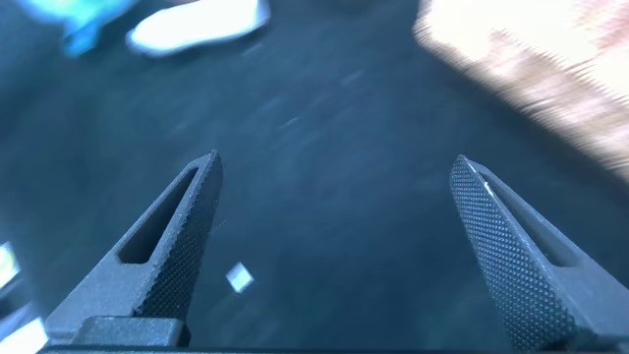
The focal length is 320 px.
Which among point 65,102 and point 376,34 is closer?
point 376,34

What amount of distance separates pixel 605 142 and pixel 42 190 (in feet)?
1.795

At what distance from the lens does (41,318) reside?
324 mm

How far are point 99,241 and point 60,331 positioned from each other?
0.315 m

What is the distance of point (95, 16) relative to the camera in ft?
1.258

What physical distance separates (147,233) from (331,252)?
0.190 meters

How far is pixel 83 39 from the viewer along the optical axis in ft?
1.297

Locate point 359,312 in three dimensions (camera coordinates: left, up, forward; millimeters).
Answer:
(-36, -102, 246)

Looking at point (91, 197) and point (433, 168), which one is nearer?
point (433, 168)

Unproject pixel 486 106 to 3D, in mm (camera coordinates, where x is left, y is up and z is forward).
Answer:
(-145, 61, 263)

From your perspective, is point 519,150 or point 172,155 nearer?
point 519,150

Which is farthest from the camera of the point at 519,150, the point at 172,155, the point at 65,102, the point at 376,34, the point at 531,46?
the point at 65,102

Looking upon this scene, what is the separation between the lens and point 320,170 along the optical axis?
0.285 metres

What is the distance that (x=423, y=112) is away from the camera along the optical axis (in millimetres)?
275

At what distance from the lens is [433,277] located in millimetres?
240

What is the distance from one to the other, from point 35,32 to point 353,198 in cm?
52.4

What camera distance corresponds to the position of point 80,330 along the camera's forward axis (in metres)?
0.063

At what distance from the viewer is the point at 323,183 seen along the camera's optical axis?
28.1cm

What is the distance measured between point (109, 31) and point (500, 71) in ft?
1.508

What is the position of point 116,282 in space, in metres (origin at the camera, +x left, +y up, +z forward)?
(0.046, -0.024, 0.075)

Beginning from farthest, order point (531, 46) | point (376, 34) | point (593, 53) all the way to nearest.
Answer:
point (376, 34) → point (531, 46) → point (593, 53)

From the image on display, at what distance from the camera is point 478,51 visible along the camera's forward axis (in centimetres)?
26.5

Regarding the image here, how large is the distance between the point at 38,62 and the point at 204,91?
11.17 inches
